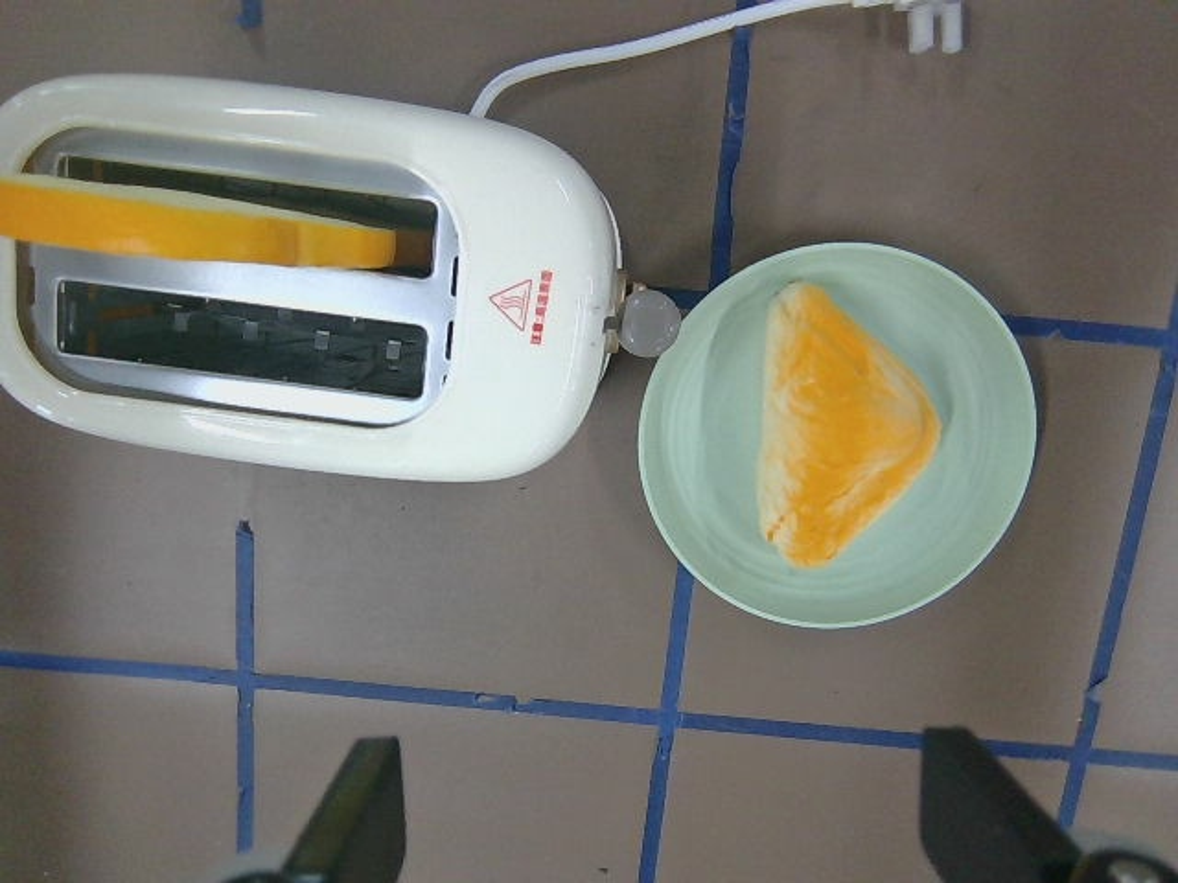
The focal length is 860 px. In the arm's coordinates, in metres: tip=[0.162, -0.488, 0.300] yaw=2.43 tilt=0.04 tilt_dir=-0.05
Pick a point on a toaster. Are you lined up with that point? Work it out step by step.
Toaster: pixel (451, 366)
Where the gripper would land: (633, 473)
Error right in the image ≈ -0.063 m
Error up in the image ≈ 0.066 m
Image right, in the arm's axes = (cos(yaw), sin(yaw)) = (cos(2.43), sin(2.43)) = (-0.757, 0.653)
Image up, in the arm's axes = (-sin(yaw), cos(yaw)) = (-0.653, -0.757)
Move = error right · image right + error up · image up = -0.063 · (-0.757, 0.653) + 0.066 · (-0.653, -0.757) = (0.005, -0.091) m
New position = tip + move = (0.162, -0.488) + (0.005, -0.091) = (0.167, -0.579) m
Length of the move = √(0.005² + (-0.091)²) = 0.091 m
Lined up (within 0.02 m)? 0.091 ≥ 0.02, so no
